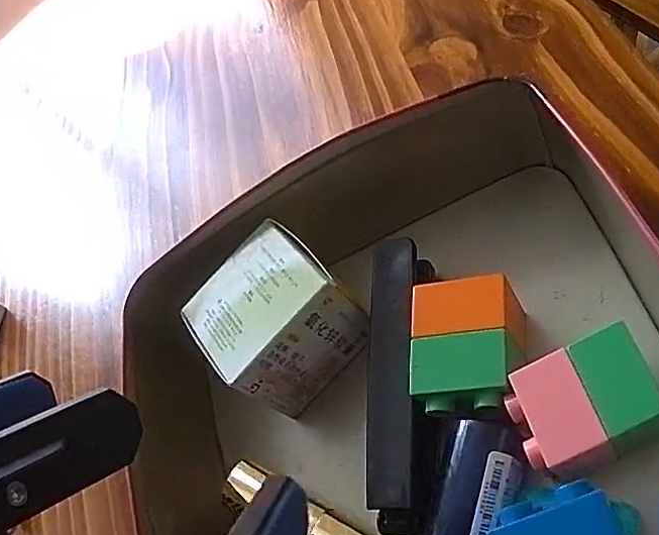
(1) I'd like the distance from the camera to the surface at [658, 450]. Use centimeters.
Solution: 16.6 centimeters.
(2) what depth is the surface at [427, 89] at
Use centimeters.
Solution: 29.2 centimeters.
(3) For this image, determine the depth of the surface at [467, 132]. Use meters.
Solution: 0.220 meters.
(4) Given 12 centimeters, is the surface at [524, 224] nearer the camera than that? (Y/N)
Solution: N.
